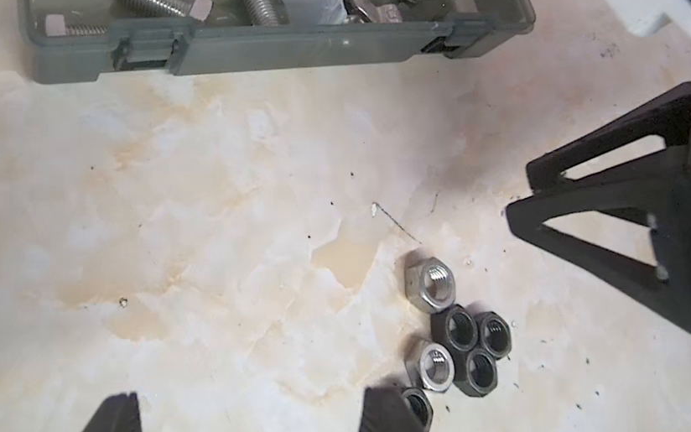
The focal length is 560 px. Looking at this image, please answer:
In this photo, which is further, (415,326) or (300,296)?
(415,326)

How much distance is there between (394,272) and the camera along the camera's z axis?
0.322m

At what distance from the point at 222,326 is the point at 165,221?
52 mm

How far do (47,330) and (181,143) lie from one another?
0.328 ft

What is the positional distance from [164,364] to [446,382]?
0.141 m

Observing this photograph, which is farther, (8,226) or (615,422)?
(615,422)

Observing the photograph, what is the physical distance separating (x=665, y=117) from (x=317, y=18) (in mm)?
161

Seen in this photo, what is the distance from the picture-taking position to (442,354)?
1.027ft

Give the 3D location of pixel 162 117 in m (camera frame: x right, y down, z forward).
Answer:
(-0.093, -0.046, 0.269)

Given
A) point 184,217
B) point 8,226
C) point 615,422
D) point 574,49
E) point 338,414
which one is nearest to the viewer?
point 8,226

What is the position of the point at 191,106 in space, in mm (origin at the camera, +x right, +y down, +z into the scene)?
(-80, -53, 279)

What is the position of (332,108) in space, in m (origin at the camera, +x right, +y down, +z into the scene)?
(-0.009, -0.059, 0.325)

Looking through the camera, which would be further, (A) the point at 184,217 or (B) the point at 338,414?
(B) the point at 338,414

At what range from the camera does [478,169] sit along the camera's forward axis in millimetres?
372

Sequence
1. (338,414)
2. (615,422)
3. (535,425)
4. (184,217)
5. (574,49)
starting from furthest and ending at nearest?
(574,49), (615,422), (535,425), (338,414), (184,217)

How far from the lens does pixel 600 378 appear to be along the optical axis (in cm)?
38.0

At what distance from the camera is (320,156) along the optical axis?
1.028 feet

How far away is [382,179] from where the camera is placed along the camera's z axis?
332mm

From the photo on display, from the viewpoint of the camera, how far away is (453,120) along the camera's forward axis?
1.216 ft

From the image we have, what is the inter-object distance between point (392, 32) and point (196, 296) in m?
0.162

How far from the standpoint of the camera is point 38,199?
23.2cm

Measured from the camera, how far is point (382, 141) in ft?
1.110

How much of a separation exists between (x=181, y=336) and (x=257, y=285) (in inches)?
1.70
